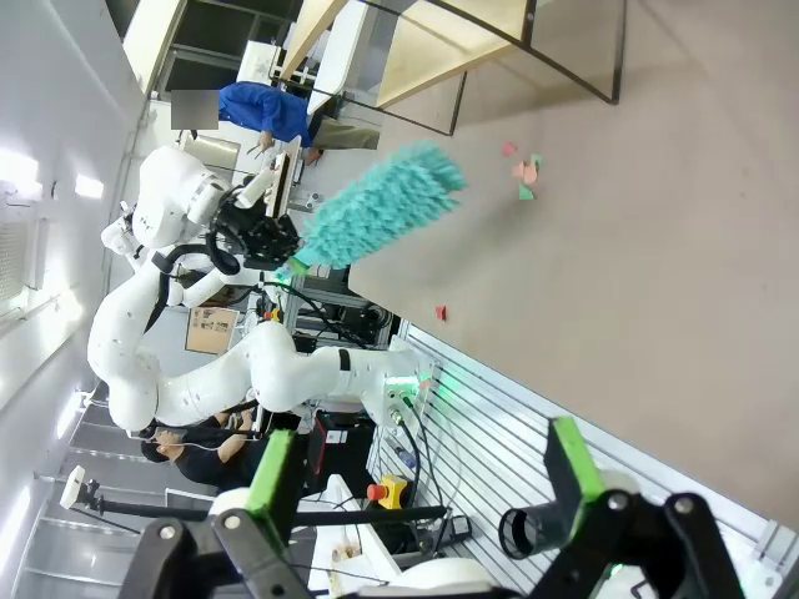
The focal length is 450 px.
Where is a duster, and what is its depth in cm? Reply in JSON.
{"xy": [381, 206], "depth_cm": 57.9}
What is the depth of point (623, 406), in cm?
42.1
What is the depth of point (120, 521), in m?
2.87
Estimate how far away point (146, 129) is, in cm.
504.3
